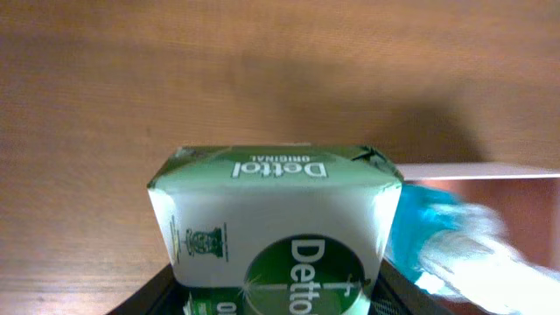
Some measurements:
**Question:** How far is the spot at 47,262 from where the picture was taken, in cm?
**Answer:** 30.0 centimetres

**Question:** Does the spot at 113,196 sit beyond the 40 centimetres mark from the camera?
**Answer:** No

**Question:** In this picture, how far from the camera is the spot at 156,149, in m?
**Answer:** 0.301 metres

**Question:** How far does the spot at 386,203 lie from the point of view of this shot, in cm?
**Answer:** 6.1 centimetres

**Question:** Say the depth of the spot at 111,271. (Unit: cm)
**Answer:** 30.7 centimetres

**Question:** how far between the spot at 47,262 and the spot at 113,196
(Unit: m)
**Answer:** 0.100 metres

